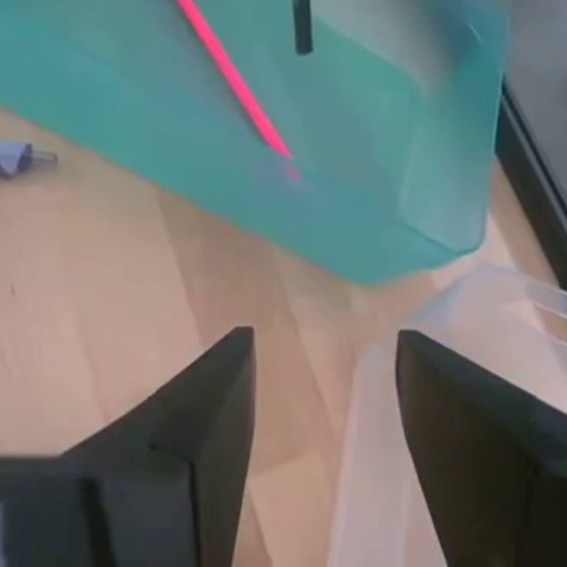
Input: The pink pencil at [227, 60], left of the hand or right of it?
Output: Left
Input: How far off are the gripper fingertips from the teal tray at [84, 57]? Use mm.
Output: About 148mm
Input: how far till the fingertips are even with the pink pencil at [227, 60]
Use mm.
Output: About 221mm
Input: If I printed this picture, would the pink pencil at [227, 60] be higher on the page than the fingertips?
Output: Yes
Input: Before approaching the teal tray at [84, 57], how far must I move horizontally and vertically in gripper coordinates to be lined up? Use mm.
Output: Left: 80mm and up: 63mm
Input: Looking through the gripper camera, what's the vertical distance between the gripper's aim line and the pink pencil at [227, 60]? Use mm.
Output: Up: 65mm
